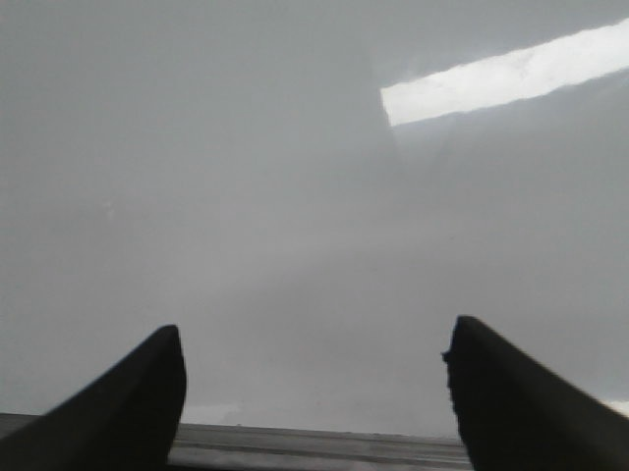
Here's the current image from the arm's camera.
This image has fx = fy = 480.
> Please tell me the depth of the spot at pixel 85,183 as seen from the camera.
About 30.9 centimeters.
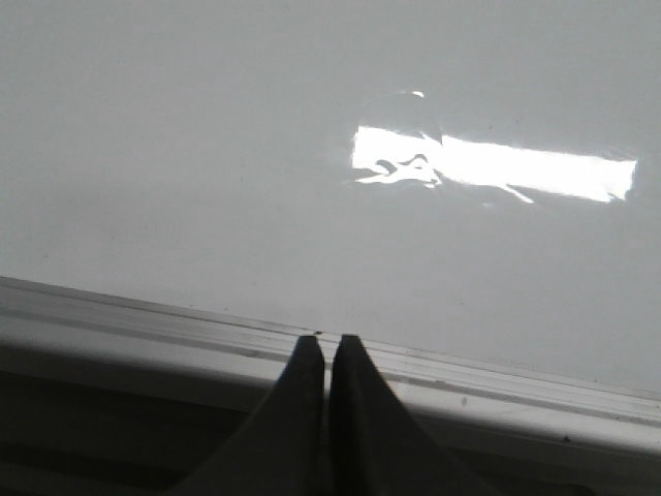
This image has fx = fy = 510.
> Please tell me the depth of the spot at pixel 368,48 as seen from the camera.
About 18.6 centimeters.
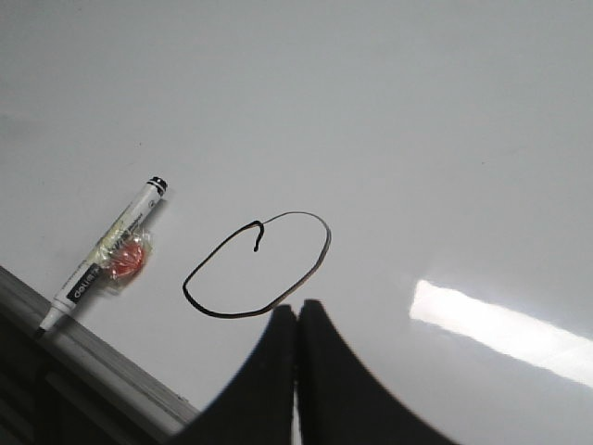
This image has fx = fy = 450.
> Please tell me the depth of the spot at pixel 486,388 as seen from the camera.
About 25.2 centimeters.
